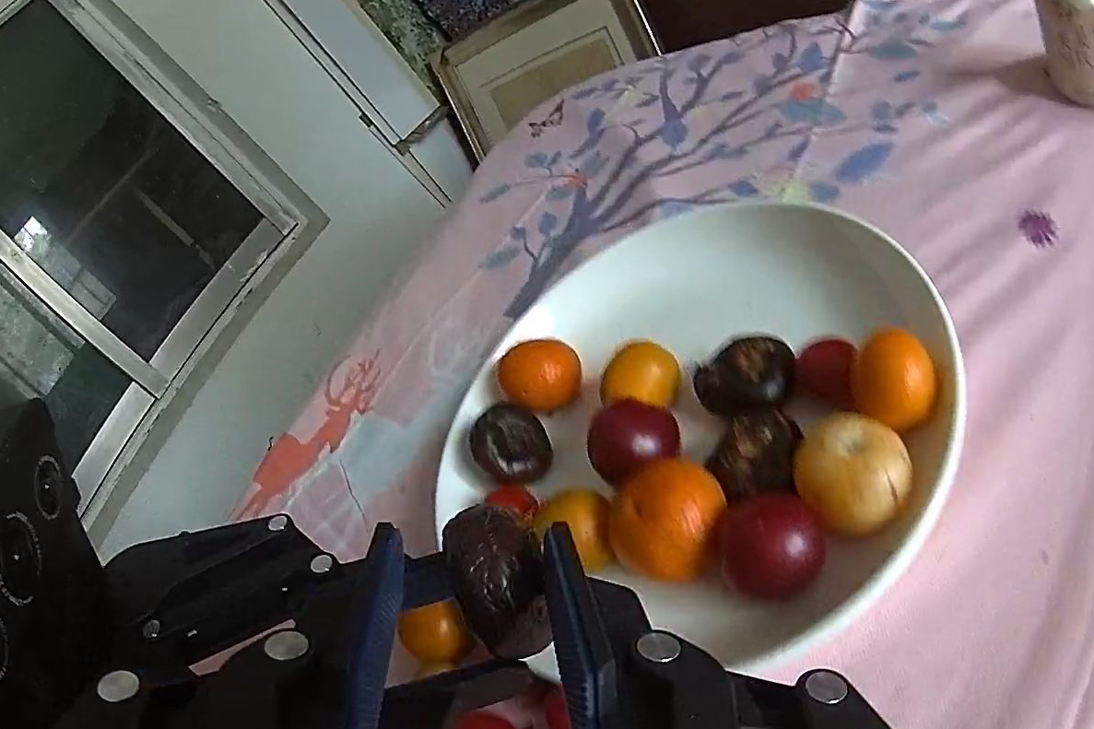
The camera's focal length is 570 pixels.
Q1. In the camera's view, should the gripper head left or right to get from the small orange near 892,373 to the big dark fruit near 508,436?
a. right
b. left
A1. b

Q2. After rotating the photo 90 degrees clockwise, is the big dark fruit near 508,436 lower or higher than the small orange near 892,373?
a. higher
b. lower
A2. a

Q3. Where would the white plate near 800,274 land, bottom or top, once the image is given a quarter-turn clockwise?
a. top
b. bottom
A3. b

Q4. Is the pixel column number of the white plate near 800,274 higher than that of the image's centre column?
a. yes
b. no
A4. a

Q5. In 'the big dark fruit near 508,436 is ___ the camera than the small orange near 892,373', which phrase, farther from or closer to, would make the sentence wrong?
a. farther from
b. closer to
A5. b

